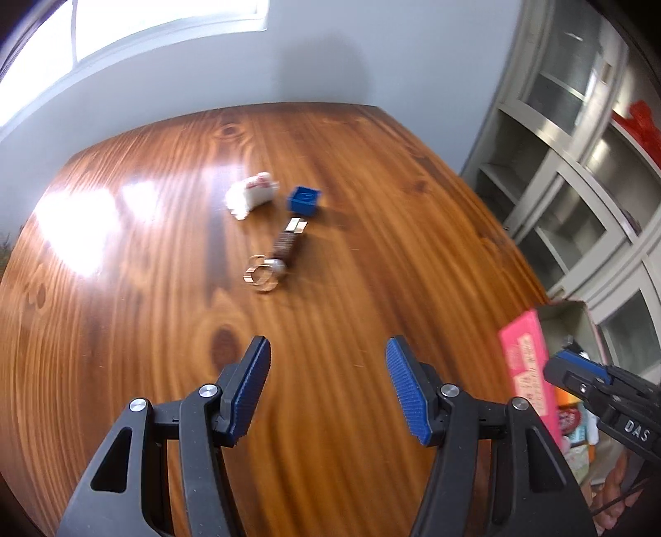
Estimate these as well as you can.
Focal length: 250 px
If you measured straight from the surface at (x=277, y=63) to the surface at (x=429, y=412) with a ruler, what would you get in inches? Answer: roughly 31.6 inches
How far away does the surface at (x=314, y=204) sit from the point where this was shot in inches? Answer: roughly 11.6 inches
Tell me the distance from the viewpoint to the surface at (x=429, y=412). Report lengths in inches. Answer: roughly 2.7 inches
What distance separates the surface at (x=478, y=165) from the camera in inches? Answer: roughly 40.7 inches
How far off is the surface at (x=378, y=121) from the surface at (x=478, y=165) in inches? Answer: roughly 31.6 inches
i need the depth for the surface at (x=234, y=174)
Report lengths in inches. Answer: roughly 13.8 inches
Give the depth of the surface at (x=263, y=83) relative to the camera. Report lengths in inches. Answer: roughly 22.1 inches
